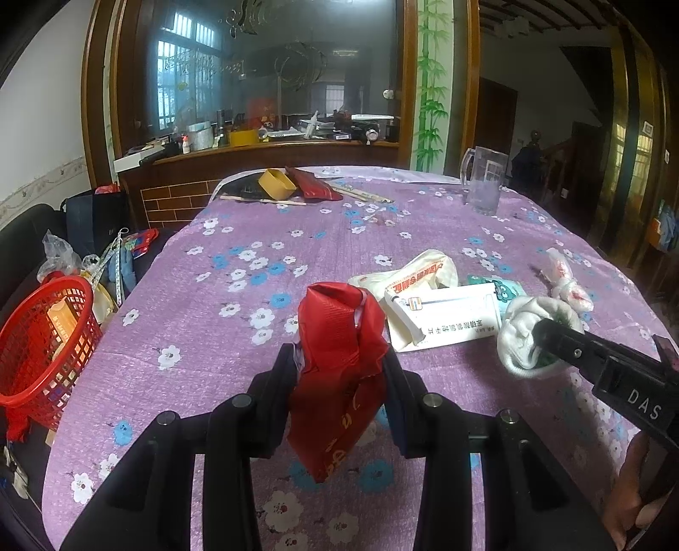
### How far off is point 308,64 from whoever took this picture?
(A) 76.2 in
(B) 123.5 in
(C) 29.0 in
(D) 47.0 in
(C) 29.0 in

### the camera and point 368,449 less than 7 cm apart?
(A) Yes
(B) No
(B) No

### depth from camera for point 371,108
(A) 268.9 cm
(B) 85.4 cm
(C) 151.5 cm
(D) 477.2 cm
(B) 85.4 cm

